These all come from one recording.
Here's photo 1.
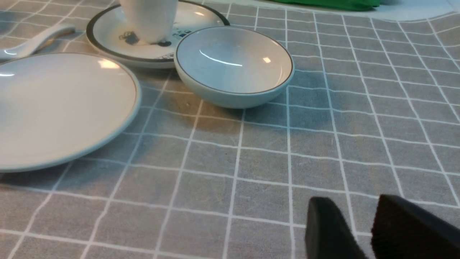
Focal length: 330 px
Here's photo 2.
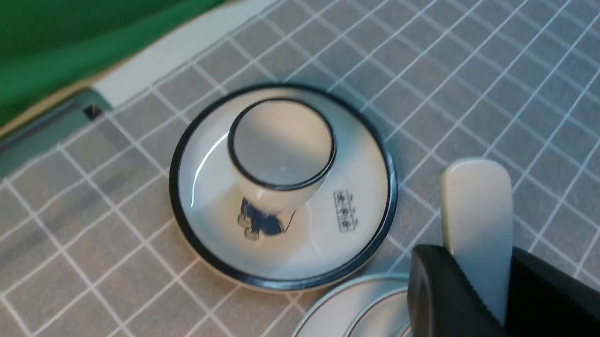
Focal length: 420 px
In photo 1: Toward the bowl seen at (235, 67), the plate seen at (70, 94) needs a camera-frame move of 6.9 inches right, 1.5 inches up and 1.7 inches forward.
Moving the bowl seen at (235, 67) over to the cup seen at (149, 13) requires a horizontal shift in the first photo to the left.
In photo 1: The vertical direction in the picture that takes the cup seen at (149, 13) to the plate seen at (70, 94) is down.
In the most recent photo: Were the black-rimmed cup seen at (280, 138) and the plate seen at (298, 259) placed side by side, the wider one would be the plate.
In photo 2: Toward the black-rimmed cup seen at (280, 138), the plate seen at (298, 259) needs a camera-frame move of 0.5 inches left, 3.7 inches up and 0.9 inches back.
